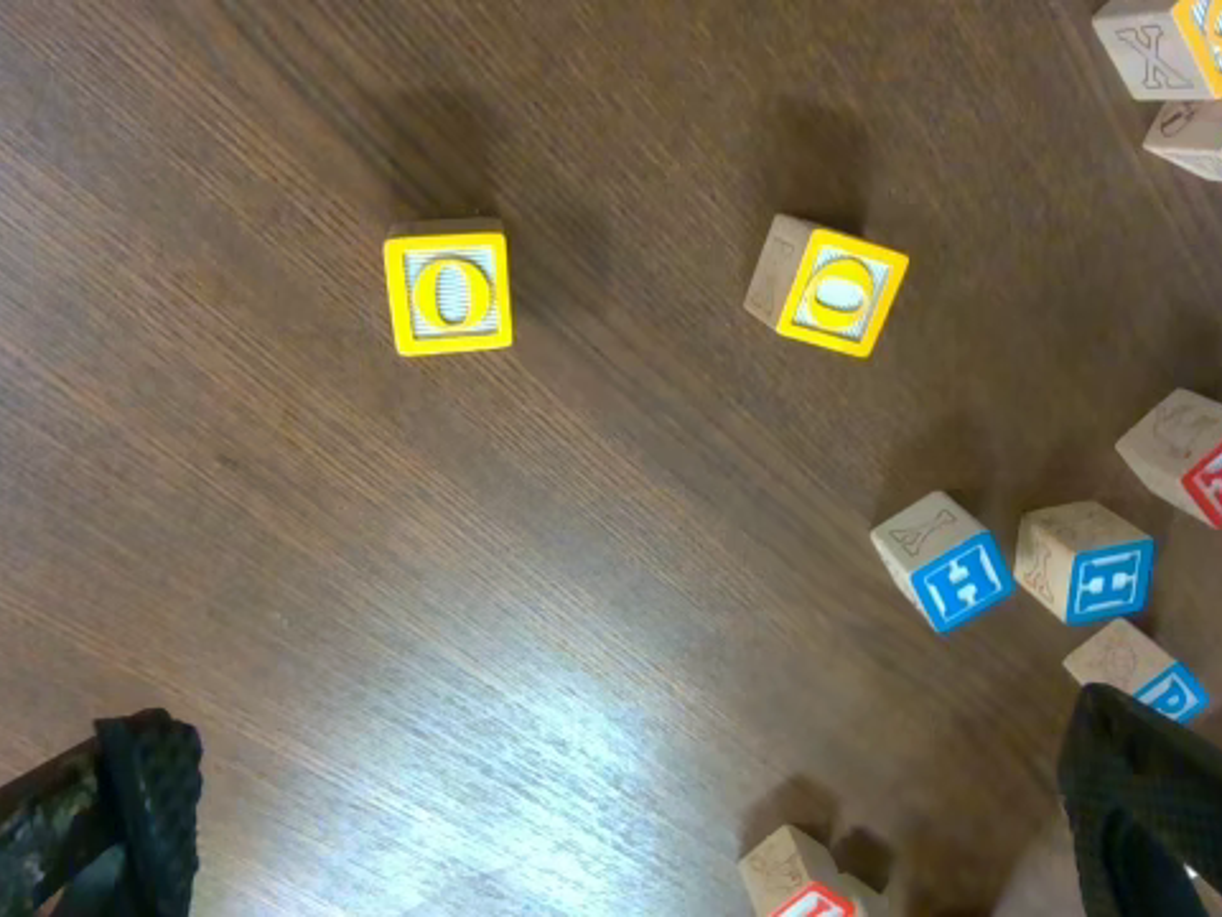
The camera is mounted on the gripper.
If I poke the right side of the yellow-faced wooden block at (446, 253), as seen in the image, does it move closer to the pale square-edged wooden cube at (1080, 546)?
no
If the camera had to face the pale square-edged wooden cube at (1080, 546) squarely, which way would it rotate, right or left?
right
